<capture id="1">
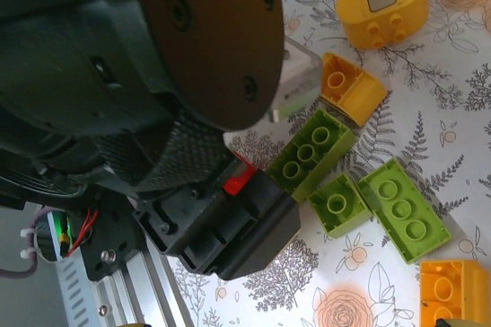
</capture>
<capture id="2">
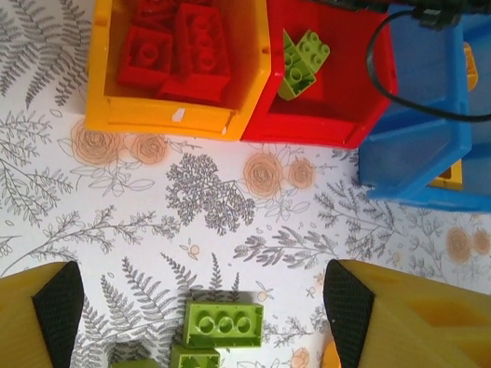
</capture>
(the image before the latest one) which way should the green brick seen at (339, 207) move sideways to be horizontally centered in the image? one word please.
left
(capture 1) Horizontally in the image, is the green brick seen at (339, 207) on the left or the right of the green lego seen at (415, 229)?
left
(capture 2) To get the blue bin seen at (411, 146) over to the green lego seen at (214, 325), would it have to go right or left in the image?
left
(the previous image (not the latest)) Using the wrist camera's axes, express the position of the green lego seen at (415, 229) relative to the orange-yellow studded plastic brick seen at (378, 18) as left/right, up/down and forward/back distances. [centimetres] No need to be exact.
right 2, down 15 and back 2
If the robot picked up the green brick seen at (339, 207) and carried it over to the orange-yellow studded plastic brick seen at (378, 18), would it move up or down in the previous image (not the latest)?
up
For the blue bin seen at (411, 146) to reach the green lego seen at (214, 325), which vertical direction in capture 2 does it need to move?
down
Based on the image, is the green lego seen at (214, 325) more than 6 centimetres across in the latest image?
No
